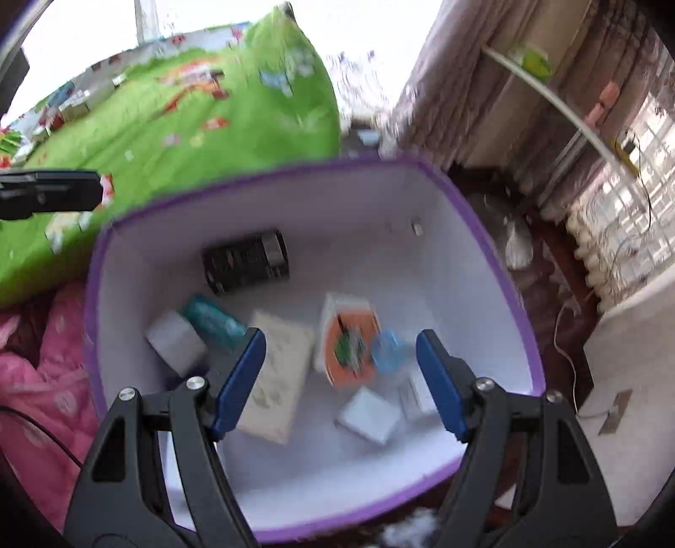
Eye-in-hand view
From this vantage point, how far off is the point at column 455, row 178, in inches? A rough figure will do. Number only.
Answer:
45
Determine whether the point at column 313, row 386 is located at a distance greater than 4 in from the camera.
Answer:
yes
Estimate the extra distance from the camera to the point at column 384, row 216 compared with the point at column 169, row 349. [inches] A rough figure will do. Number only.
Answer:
5
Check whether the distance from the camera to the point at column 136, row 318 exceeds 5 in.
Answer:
yes
